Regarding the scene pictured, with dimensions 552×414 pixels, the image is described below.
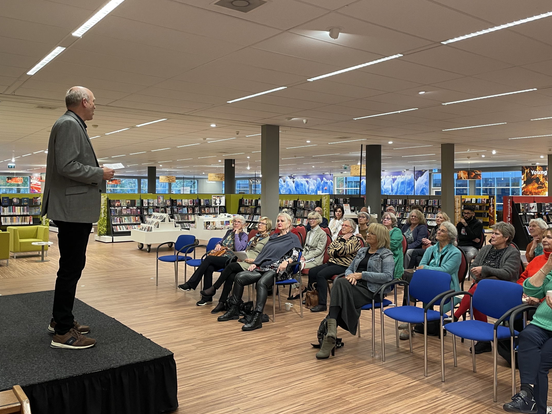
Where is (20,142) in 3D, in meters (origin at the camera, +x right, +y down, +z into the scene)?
(-8.30, -2.08, 15.17)

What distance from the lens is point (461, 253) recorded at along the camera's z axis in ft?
17.1

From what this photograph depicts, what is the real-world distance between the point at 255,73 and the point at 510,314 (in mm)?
4431

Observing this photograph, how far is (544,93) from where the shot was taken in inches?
306

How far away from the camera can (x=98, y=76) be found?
6672 millimetres

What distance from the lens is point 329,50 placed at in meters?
5.47

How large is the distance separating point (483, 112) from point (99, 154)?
15077 mm

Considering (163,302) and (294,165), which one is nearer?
(163,302)

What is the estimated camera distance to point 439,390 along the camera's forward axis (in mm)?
3955

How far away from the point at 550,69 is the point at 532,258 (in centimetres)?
251

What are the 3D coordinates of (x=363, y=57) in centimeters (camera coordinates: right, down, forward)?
(106, -183, 573)

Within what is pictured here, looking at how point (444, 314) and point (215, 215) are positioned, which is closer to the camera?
point (444, 314)

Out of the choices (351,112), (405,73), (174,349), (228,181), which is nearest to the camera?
(174,349)

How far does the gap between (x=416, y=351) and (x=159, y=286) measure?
16.0ft

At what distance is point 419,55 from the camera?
18.5 feet

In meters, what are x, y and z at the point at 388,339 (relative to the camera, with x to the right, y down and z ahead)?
(1.28, 1.50, 5.46)

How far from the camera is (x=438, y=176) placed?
31959 millimetres

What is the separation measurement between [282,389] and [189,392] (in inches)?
29.9

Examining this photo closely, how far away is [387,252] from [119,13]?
360 cm

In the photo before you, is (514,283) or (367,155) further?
(367,155)

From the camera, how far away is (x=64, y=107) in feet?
29.8

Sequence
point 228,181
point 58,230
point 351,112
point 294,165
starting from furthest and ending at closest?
point 294,165 → point 228,181 → point 351,112 → point 58,230

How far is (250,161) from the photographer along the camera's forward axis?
910 inches
